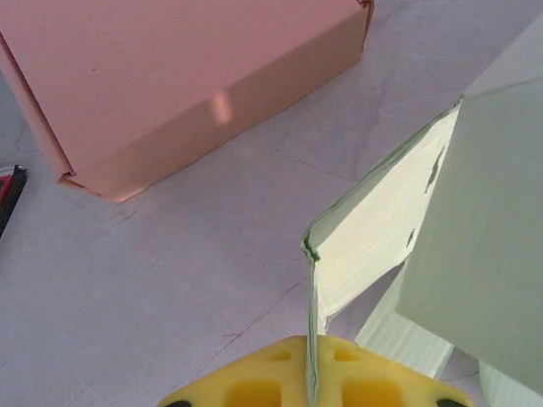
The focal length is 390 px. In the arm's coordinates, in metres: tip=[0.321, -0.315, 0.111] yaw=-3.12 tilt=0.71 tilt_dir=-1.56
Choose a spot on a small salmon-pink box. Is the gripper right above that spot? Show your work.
Small salmon-pink box: at (133, 72)
Where the gripper would land: (310, 337)
Offset right in the picture ~ -0.074 m
Offset up in the picture ~ 0.109 m
Picture right, in the arm's axes = (cos(yaw), sin(yaw)) = (cos(-3.12), sin(-3.12)) = (-1.000, -0.022)
Picture up, in the arm's axes = (-sin(yaw), cos(yaw)) = (0.022, -1.000)
Move = offset right * picture right + offset up * picture up = -0.074 * (-1.000, -0.022) + 0.109 * (0.022, -1.000) = (0.076, -0.107) m
New position = tip + move = (0.321, -0.315) + (0.076, -0.107) = (0.397, -0.422) m
Length of the move = sqrt(0.076**2 + (-0.107)**2) = 0.131 m
Lined up (within 0.02 m)? 0.131 >= 0.02, so no
